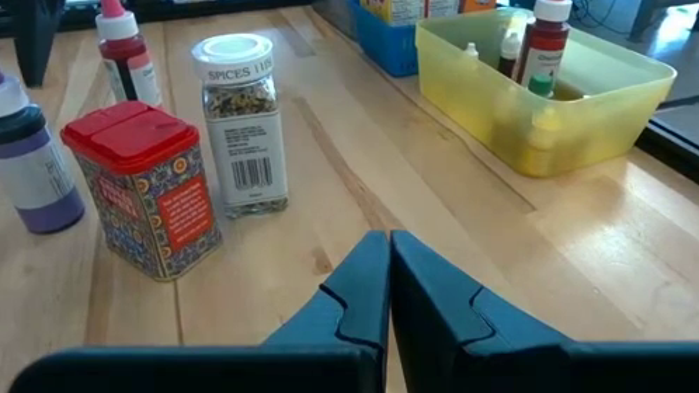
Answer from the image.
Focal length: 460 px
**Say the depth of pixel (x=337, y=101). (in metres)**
0.430 metres

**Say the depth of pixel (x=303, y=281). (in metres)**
0.259 metres

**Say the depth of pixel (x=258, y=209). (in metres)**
0.302 metres

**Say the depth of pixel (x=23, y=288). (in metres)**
0.256 metres

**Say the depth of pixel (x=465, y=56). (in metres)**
0.352 metres

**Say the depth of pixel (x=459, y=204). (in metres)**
0.312 metres

